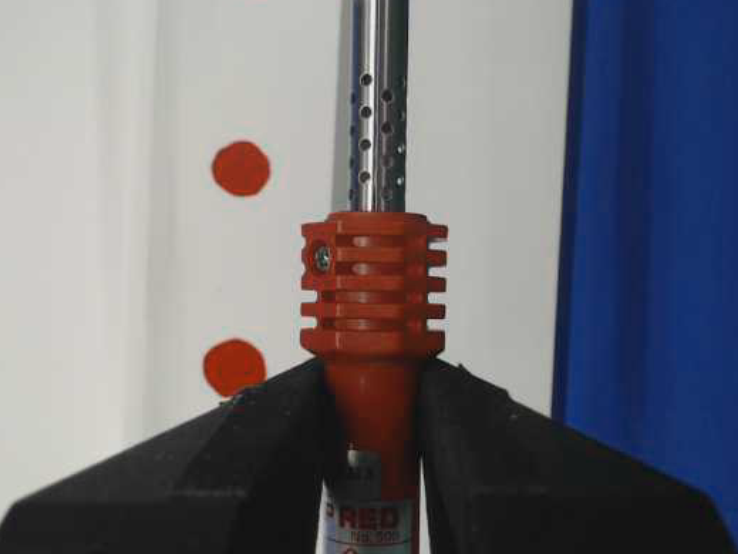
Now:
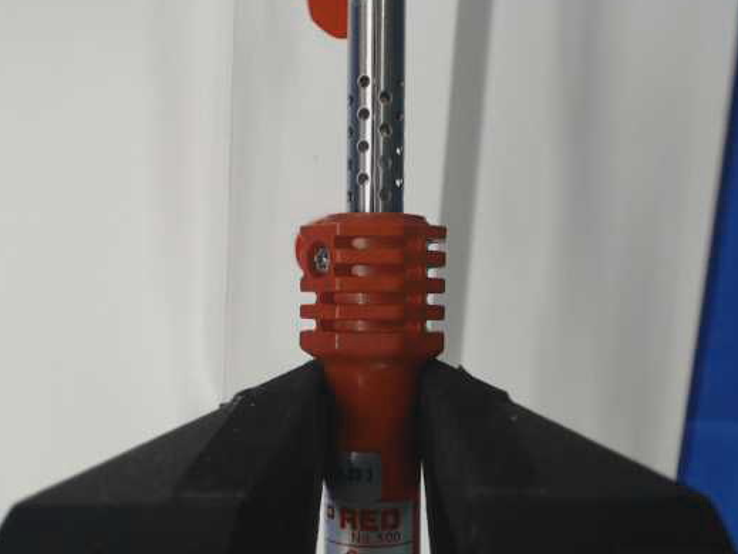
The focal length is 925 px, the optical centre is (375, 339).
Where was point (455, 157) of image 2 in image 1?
hidden
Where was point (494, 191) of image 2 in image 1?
hidden
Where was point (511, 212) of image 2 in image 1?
hidden
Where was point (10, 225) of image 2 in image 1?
out of view
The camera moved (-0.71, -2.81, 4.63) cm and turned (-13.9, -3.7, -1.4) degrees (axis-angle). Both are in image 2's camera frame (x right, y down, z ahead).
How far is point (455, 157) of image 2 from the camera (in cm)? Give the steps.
In image 1: hidden, so can't triangulate
Estimated depth ≈ 26.1 cm
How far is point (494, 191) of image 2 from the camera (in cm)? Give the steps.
In image 1: hidden, so can't triangulate
Estimated depth ≈ 26.5 cm
